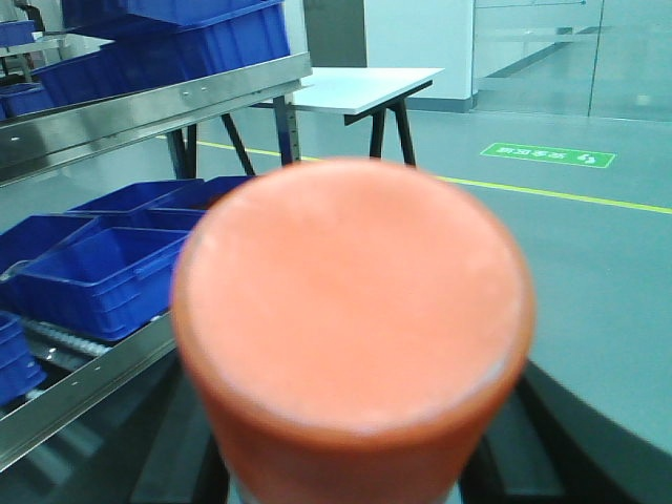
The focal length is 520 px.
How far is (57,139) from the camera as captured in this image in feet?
2.987

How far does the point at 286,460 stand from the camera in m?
0.068

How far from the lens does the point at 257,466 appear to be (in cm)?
7.3

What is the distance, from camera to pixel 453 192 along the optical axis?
0.277 ft

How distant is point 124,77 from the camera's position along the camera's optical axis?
3.951ft

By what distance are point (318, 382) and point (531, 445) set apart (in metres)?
0.039

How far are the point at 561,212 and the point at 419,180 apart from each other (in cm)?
262.6

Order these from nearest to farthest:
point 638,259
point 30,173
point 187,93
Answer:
point 30,173, point 187,93, point 638,259

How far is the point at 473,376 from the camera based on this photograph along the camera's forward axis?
0.219 feet

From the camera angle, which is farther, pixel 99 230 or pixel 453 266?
pixel 99 230

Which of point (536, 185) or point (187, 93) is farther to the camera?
point (536, 185)

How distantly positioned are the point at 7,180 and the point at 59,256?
0.506 m

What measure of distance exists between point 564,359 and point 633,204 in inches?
48.87

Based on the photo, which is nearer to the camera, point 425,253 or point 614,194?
point 425,253

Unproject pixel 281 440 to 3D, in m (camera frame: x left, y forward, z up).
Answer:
(0.007, 0.064, -0.026)

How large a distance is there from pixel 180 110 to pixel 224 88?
0.396ft

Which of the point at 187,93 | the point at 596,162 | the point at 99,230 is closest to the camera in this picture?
the point at 187,93

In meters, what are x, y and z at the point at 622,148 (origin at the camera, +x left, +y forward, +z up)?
(-1.751, 3.144, 0.528)

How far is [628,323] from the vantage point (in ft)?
5.552

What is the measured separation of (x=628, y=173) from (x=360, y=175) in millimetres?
3125

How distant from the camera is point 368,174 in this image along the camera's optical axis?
8.5cm

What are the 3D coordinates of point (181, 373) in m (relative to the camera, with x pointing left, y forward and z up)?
(0.028, 0.095, -0.026)

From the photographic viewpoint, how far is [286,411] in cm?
6.3
